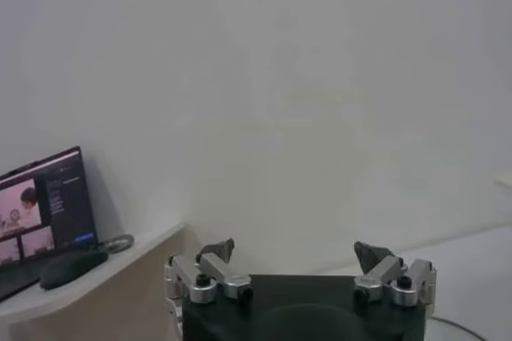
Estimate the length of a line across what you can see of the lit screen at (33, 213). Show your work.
True span ≈ 23.4 cm
Edges: (21, 168), (45, 253)
Span in pixels = √((45 − 21)² + (253 − 168)²) = 88 px
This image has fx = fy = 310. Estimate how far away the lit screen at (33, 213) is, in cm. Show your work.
Distance from the camera = focal length × true span / span in pixels = 310 × 23.4 / 88 = 82.4 cm
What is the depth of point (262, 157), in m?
0.681
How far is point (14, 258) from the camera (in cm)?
78.2
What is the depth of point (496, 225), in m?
0.608
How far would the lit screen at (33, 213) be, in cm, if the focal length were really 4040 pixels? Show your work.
Distance from the camera = focal length × true span / span in pixels = 4040 × 23.4 / 88 = 1074.3 cm
